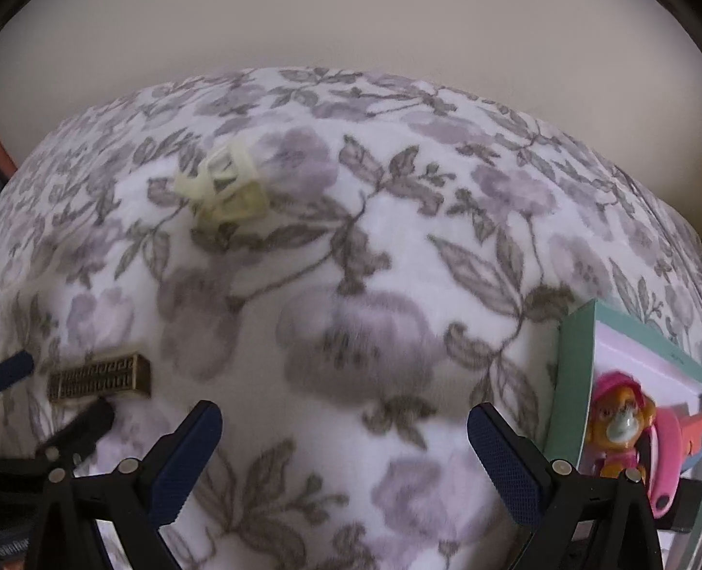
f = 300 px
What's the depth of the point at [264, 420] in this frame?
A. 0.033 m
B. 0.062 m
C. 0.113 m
C

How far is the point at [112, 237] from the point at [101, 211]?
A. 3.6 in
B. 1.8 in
B

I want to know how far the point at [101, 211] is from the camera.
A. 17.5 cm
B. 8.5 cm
A

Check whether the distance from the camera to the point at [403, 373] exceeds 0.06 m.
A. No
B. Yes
B

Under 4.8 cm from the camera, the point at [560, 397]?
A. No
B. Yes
A

